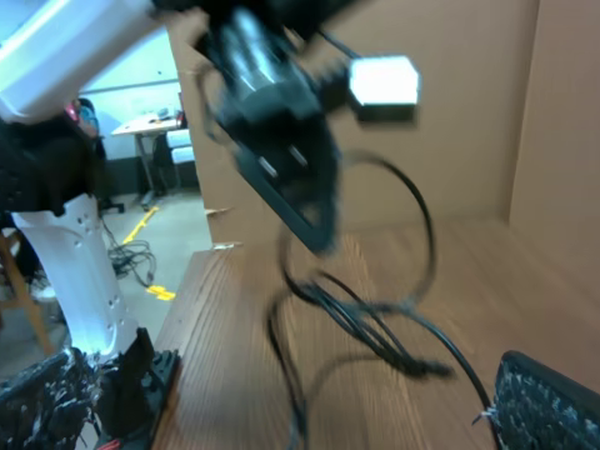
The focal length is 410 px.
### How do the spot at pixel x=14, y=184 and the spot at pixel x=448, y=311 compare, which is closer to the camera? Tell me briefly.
Should be the spot at pixel x=14, y=184.

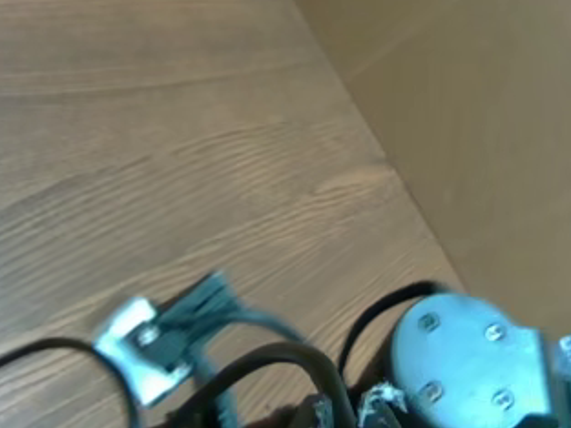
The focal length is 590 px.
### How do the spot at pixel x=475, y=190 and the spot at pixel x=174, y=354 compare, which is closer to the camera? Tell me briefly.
Should be the spot at pixel x=174, y=354.

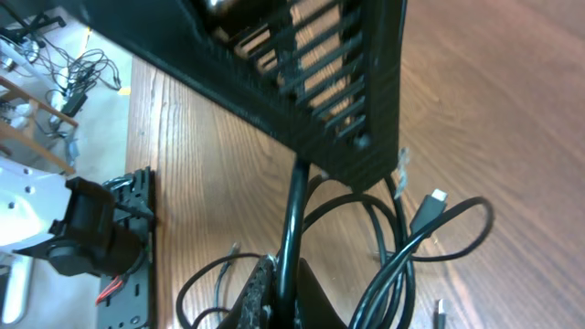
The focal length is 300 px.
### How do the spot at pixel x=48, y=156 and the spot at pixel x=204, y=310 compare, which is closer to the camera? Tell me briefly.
Should be the spot at pixel x=204, y=310.

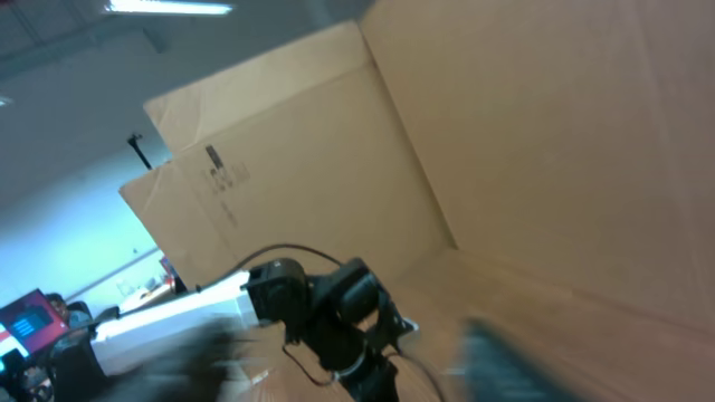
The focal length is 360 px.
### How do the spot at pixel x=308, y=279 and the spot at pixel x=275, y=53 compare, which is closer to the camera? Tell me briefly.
Should be the spot at pixel x=308, y=279.

